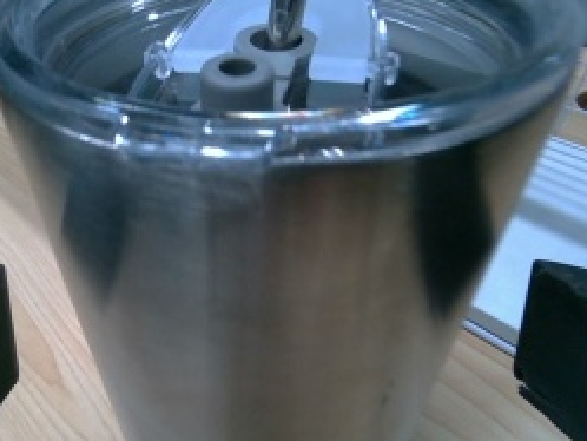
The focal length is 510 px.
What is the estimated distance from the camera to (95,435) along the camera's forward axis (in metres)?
0.194

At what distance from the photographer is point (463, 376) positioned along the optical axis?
0.753 ft

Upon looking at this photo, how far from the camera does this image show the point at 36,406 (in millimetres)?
200

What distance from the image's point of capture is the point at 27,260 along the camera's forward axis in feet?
0.849

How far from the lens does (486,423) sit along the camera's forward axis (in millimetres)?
216

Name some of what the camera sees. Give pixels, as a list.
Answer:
- tumbler [274,251]

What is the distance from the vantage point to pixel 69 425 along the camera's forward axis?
0.642 ft

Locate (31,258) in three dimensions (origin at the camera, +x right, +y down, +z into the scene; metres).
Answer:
(-0.142, 0.020, 0.260)

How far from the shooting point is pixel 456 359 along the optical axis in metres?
0.235

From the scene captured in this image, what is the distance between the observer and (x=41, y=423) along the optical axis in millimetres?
195

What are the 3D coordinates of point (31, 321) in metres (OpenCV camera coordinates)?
(-0.126, 0.049, 0.231)

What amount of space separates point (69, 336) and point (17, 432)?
4.9 cm
